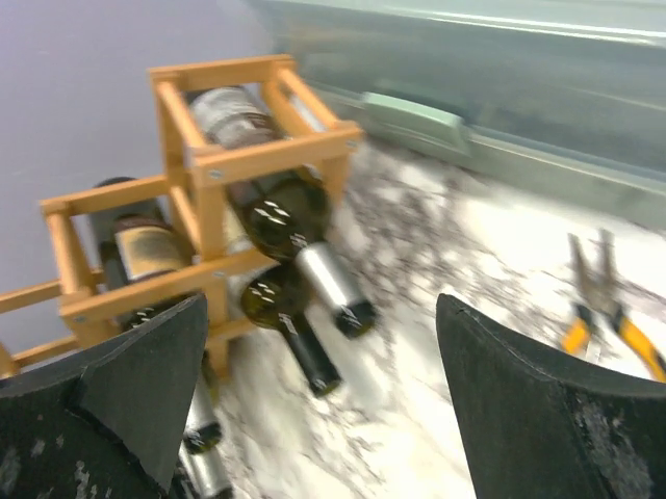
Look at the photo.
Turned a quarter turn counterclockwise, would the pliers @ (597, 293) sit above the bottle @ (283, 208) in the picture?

yes

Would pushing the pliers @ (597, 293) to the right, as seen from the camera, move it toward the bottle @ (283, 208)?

no

